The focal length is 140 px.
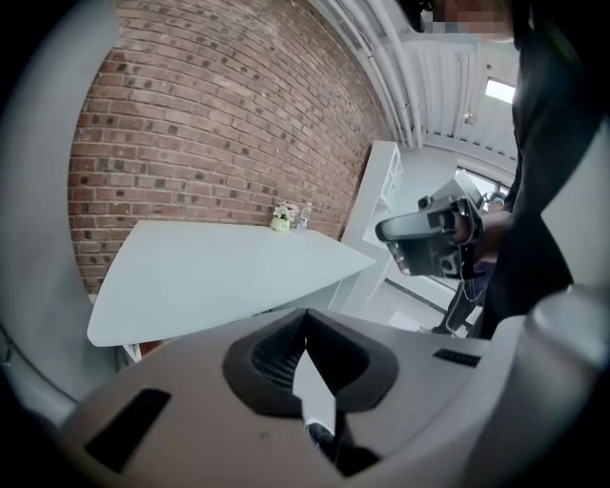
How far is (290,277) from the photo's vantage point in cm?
44.4

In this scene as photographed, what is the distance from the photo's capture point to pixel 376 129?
4.933ft

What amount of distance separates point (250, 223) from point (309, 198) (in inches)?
20.87

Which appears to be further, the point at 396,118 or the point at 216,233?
the point at 396,118

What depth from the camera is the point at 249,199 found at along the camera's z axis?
0.789 meters

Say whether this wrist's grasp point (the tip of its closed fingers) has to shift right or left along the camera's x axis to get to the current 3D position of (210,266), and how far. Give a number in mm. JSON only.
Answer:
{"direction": "left", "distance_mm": 282}

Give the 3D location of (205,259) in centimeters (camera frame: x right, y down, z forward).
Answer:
(-30.5, 5.9, 37.9)

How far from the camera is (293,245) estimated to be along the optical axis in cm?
74.6

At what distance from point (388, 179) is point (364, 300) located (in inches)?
57.19

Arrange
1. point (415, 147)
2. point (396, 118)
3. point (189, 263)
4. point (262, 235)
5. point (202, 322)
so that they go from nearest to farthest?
1. point (202, 322)
2. point (189, 263)
3. point (262, 235)
4. point (396, 118)
5. point (415, 147)

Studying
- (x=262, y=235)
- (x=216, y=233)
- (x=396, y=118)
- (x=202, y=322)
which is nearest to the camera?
(x=202, y=322)

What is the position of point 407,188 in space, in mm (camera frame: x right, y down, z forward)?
(1821, -944, 2219)

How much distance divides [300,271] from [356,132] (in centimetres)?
153.0

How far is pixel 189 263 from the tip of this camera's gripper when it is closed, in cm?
40.3

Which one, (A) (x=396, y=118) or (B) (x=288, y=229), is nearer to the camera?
(B) (x=288, y=229)

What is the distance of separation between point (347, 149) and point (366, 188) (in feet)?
1.637

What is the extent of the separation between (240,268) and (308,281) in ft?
0.708

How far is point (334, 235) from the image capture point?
1.714 meters

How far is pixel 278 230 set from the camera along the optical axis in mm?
912

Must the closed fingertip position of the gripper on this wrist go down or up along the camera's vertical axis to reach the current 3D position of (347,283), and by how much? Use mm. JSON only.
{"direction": "down", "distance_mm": 287}

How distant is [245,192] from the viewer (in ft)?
2.464

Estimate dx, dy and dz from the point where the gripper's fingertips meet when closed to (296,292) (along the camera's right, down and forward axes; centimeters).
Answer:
(-3.6, 9.1, 27.5)

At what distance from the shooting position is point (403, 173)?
2.043 meters

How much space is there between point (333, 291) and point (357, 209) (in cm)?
114.1

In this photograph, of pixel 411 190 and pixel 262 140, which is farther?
pixel 411 190

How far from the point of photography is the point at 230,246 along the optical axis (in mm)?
515

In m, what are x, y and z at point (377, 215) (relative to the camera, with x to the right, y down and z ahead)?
(1.120, -0.385, 2.121)
